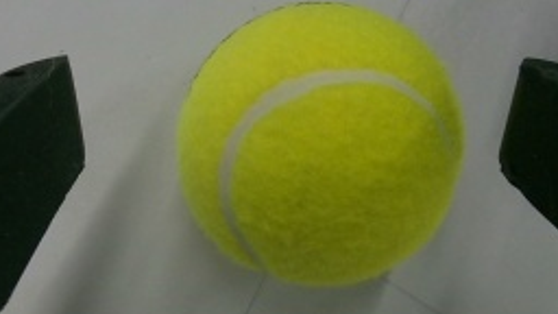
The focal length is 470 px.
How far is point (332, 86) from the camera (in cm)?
8.6
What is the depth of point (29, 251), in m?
0.08
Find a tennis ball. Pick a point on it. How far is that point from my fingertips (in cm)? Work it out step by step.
Where the fingertips would meet: at (282, 99), depth ~ 10.8 cm
Tennis ball: at (321, 131), depth ~ 8.5 cm
Forward = object depth - fingertip depth = 8.5 - 10.8 = -2.3 cm
Right of the fingertips ~ 0.6 cm
Down from the fingertips ~ 0.7 cm
Distance = sqrt(forward**2 + right**2 + down**2) = sqrt((-2.3)**2 + 0.6**2 + 0.7**2) = 2.5 cm
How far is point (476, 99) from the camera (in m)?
0.17
